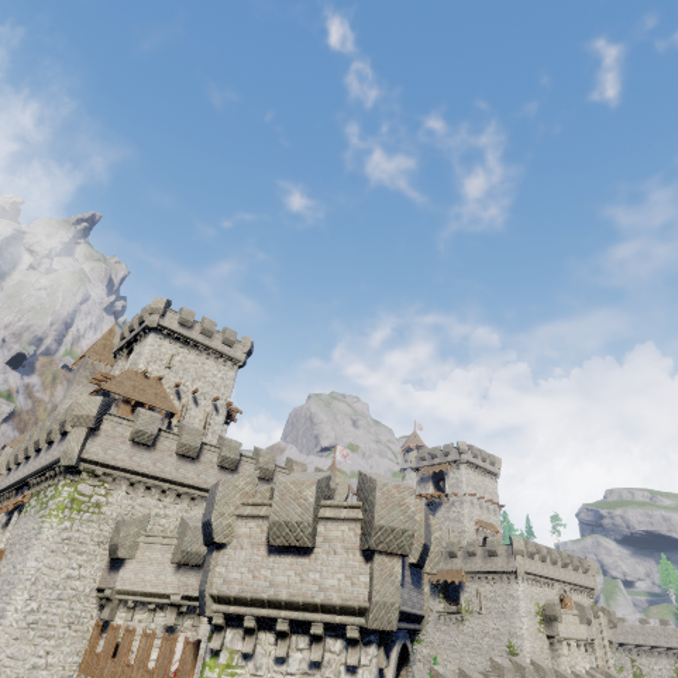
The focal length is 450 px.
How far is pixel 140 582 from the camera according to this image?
24333 mm

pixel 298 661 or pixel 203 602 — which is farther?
pixel 203 602

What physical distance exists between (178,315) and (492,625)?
50433mm

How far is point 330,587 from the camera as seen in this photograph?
512 inches

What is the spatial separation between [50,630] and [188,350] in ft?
86.4

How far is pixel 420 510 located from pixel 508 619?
49686mm

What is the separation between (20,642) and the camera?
2319 cm

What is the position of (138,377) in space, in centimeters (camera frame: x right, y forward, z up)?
(-1797, 4210, -342)

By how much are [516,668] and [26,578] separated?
34.9 m

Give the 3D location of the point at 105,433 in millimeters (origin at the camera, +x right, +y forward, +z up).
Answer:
(-13731, 27871, -5548)

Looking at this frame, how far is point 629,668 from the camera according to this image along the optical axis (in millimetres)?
71329

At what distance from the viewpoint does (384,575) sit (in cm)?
1276

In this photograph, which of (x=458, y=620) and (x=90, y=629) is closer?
(x=90, y=629)

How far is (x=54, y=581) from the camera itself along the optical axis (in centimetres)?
2467

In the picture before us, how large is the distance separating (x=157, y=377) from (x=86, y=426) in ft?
56.4

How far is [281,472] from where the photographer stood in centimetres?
3509

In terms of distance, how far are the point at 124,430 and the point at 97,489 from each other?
3.42 meters

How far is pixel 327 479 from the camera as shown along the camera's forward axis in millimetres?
14993

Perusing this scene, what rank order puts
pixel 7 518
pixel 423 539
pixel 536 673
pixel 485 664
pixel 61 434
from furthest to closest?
pixel 485 664 → pixel 536 673 → pixel 7 518 → pixel 61 434 → pixel 423 539

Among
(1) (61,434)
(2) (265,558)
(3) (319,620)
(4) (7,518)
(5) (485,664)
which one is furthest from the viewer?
(5) (485,664)

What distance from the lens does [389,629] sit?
1242 cm

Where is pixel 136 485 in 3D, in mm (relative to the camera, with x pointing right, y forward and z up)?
(-12098, 28513, -8768)
